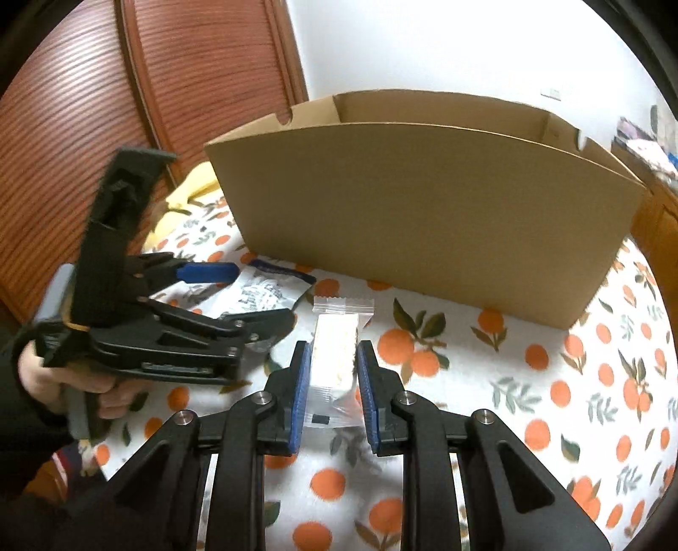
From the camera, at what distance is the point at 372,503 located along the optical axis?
95 mm

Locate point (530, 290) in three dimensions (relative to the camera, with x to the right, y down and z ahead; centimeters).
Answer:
(12.7, 0.6, 13.1)

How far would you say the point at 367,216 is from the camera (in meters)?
0.158

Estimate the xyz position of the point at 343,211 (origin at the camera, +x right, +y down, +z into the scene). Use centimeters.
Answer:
(0.7, -4.5, 16.4)

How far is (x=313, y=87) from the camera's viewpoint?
1.788 metres

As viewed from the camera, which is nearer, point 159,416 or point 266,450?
point 266,450

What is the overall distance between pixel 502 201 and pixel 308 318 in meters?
0.148

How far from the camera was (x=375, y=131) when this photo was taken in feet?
0.371

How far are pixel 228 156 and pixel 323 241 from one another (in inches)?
3.99

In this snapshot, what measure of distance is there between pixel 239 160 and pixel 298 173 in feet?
0.177

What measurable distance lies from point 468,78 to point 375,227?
197.0cm

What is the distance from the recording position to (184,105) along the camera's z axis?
2.005 ft

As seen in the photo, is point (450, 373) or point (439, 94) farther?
point (439, 94)

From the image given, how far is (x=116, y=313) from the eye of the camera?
9.7cm

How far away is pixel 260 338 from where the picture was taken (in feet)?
0.496

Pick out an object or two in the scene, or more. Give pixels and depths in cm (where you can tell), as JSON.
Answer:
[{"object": "tall open-topped cardboard box", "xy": [424, 220], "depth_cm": 14.0}, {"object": "pouch", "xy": [262, 293], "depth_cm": 19.1}, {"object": "small clear-wrapped white snack bar", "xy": [334, 335]}]

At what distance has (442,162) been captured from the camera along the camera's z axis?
0.109 metres

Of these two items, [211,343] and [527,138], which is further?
[527,138]
